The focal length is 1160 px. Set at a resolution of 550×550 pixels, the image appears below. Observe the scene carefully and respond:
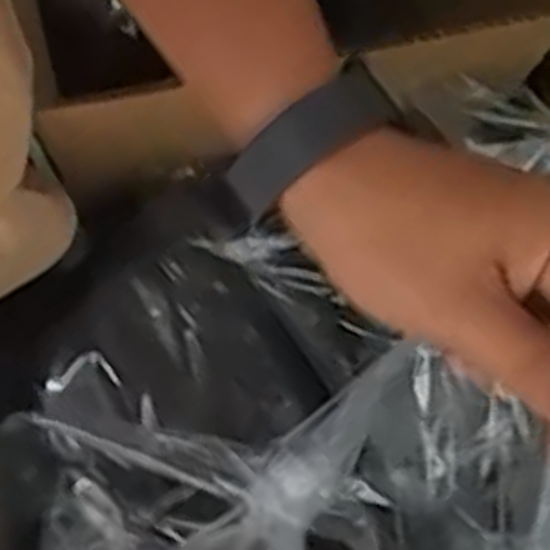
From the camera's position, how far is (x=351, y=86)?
406mm

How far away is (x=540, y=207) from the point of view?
37.2cm

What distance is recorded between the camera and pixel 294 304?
2.186 ft

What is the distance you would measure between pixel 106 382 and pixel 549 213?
0.35m

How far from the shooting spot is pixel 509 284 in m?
0.39

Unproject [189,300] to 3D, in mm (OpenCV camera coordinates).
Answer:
(-50, 15, 674)

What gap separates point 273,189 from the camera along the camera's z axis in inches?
15.80

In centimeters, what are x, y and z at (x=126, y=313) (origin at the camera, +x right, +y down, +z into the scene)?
(-8.7, 2.2, 66.8)

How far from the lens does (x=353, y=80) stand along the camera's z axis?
1.331ft

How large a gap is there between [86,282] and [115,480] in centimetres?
12.1

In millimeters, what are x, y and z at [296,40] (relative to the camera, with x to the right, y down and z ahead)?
(7, -82, 406)

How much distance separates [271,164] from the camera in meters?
0.40

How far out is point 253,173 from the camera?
40.3cm

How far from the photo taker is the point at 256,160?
401 millimetres

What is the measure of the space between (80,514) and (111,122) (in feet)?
0.71
